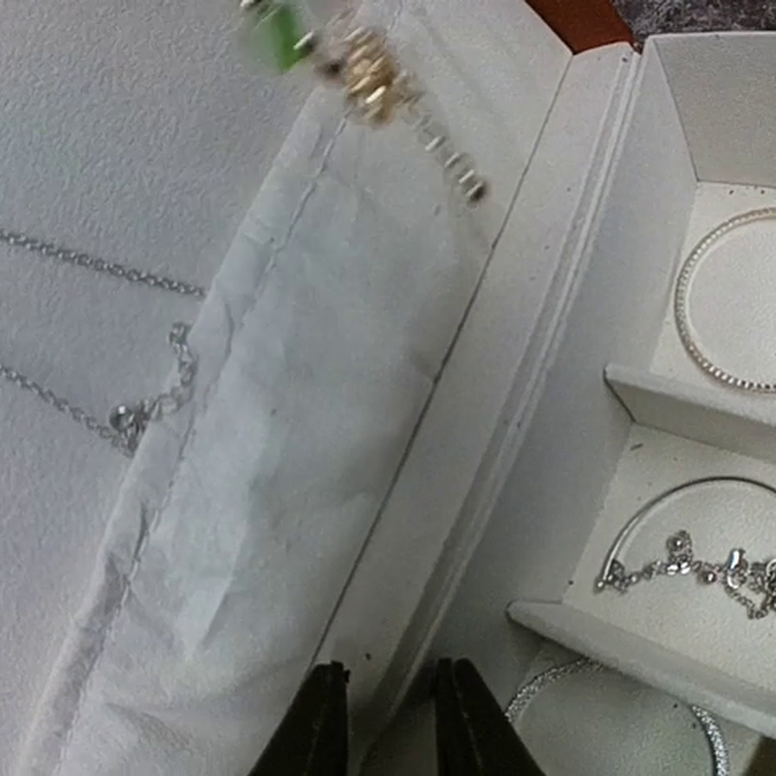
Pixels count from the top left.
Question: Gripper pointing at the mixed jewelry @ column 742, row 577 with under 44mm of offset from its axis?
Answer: Nope.

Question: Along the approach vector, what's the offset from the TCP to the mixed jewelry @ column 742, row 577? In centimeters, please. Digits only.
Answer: 1.8

